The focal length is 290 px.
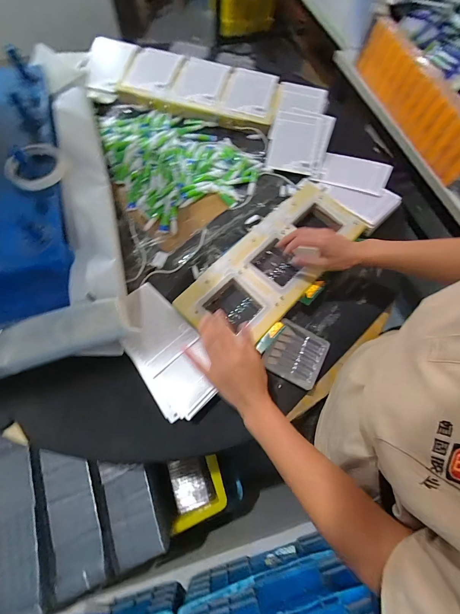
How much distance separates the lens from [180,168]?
67.9 cm

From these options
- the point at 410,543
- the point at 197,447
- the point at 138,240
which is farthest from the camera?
the point at 138,240

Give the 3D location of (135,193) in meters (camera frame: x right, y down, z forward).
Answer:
(-0.213, -0.256, 0.654)

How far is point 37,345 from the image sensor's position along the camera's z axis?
1.538ft

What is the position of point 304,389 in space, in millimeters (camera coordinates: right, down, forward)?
(135, 150, 525)

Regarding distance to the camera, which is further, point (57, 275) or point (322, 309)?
point (322, 309)

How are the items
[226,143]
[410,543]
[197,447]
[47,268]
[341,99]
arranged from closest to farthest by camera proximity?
[410,543] < [47,268] < [197,447] < [226,143] < [341,99]

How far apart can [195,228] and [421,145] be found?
62.3 centimetres

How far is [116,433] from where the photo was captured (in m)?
0.483

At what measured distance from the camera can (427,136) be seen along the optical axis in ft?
2.366

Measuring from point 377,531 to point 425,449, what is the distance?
134 mm

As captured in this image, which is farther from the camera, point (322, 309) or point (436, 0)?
point (436, 0)

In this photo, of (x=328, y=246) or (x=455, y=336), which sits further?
(x=328, y=246)

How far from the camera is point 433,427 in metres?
0.244

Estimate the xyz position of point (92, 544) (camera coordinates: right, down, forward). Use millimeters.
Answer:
(-256, 441, 535)

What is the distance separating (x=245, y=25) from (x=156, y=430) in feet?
8.947

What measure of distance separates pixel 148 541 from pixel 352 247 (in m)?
0.645

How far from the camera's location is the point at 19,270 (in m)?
0.440

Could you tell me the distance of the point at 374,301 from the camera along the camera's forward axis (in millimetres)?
605

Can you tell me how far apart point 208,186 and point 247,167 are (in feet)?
0.393

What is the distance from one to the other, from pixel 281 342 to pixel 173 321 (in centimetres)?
21.1

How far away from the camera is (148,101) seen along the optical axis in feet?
2.487

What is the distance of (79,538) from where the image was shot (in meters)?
0.535
